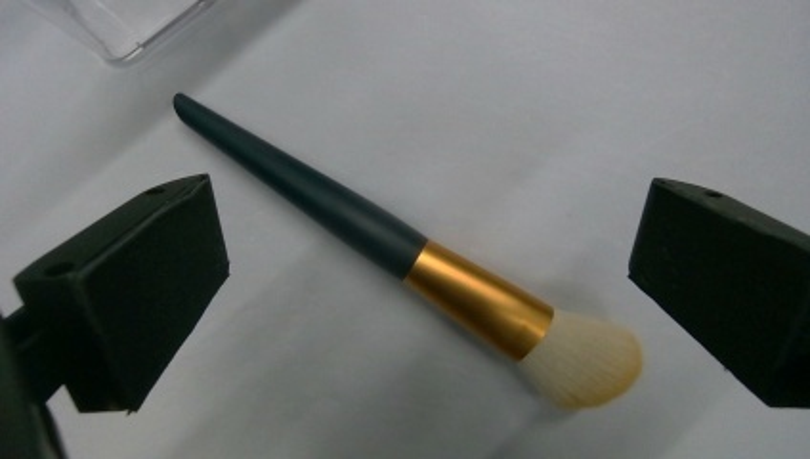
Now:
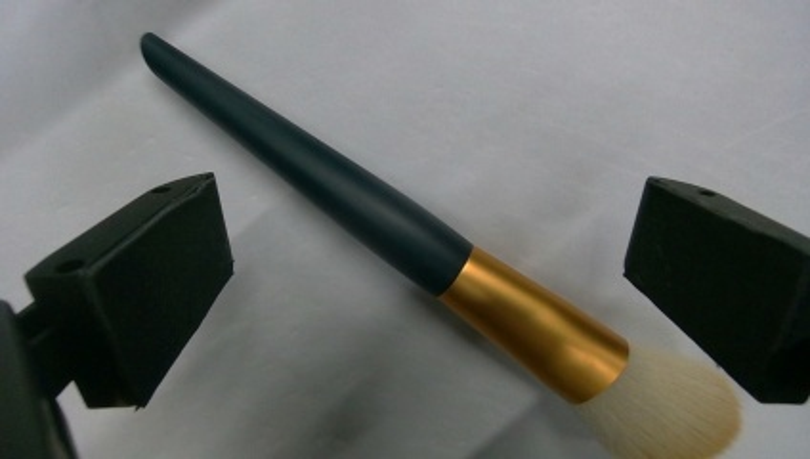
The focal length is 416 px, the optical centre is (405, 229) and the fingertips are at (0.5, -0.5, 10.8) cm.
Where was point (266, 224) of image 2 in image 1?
[271, 232]
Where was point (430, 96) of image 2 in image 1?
[394, 126]
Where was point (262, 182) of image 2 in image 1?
[266, 199]
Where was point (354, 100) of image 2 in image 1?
[334, 133]
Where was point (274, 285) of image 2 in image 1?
[278, 283]
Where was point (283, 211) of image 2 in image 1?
[283, 220]
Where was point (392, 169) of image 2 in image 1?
[366, 184]
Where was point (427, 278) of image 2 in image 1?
[392, 266]
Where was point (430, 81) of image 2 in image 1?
[393, 115]
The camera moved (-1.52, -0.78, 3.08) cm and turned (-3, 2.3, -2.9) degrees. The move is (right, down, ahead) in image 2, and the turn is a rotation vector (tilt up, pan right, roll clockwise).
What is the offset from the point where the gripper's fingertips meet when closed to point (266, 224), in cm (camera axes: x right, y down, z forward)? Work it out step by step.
Match in image 1: (271, 232)
Lens distortion: small
Corrected for the turn = (271, 232) rotated by (3, -2.3, 2.9) degrees = (253, 203)
Parallax in y = 203 - 224 = -21 px
Pixels from centre = 203 - 229 = -26 px
Depth = (focal length * move down - pixels from centre * move ahead) / parallax = (416 * (-0.78) - (-26) * 3.08) / (-21) = (-324.48 - (-80.08)) / (-21) = -244.4 / (-21) = 11.6 cm
Right of the camera = (x - centre x) * depth / focal length = (266 - 405) * 11.6 / 416 = -3.9 cm
Down from the camera = (y - centre y) * depth / focal length = (224 - 229) * 11.6 / 416 = -0.1 cm
From the fingertips = (right, down, depth) - fingertips = (-3.9, -0.1, 11.6) - (0.5, -0.5, 10.8) = (-4.4, 0.4, 0.8) cm
Between the fingers? maybe
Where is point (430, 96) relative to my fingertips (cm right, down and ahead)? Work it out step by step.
Match in image 1: (394, 126)
Lens distortion: small
Corrected for the turn = (394, 126) rotated by (3, -2.3, 2.9) degrees = (383, 102)
Parallax in x = 383 - 430 = -47 px
Pixels from centre = 383 - 405 = -22 px
Depth = (focal length * move right - pixels from centre * move ahead) / parallax = (416 * (-1.52) - (-22) * 3.08) / (-47) = (-632.32 - (-67.76)) / (-47) = -564.56 / (-47) = 12.0 cm
Right of the camera = (x - centre x) * depth / focal length = (430 - 405) * 12.0 / 416 = 0.7 cm
Down from the camera = (y - centre y) * depth / focal length = (96 - 229) * 12.0 / 416 = -3.8 cm
From the fingertips = (right, down, depth) - fingertips = (0.7, -3.8, 12.0) - (0.5, -0.5, 10.8) = (0.2, -3.3, 1.2) cm
Between the fingers? no
